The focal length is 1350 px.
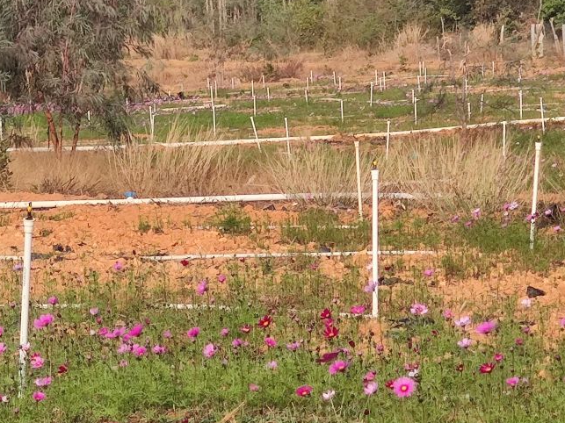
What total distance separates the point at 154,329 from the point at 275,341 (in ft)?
2.03

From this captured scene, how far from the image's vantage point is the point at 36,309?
7.12 m

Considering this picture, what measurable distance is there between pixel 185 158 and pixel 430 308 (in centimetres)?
675

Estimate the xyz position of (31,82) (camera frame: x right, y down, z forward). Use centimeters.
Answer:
(-291, -151, 1556)

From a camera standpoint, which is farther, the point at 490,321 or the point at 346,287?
the point at 346,287

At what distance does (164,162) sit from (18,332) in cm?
709

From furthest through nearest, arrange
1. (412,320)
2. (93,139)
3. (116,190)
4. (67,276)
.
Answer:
(93,139)
(116,190)
(67,276)
(412,320)

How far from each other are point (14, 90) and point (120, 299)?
347 inches

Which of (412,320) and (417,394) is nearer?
(417,394)

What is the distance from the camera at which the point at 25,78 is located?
51.2ft

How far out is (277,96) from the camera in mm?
35810

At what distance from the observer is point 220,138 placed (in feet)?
68.1

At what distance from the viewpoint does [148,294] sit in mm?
7668

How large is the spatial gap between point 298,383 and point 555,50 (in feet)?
137

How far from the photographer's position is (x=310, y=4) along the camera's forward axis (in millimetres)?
57686

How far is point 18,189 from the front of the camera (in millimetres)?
13260

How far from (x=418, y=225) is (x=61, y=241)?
2713mm

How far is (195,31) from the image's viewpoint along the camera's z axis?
5756cm

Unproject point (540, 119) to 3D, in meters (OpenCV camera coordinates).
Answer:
(3.83, -1.37, 21.32)

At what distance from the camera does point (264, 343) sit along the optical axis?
623 centimetres

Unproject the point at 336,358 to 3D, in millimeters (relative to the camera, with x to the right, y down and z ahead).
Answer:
(225, 621, 5797)

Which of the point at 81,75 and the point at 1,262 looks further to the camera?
the point at 81,75

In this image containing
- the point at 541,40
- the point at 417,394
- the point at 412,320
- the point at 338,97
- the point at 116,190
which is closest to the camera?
the point at 417,394
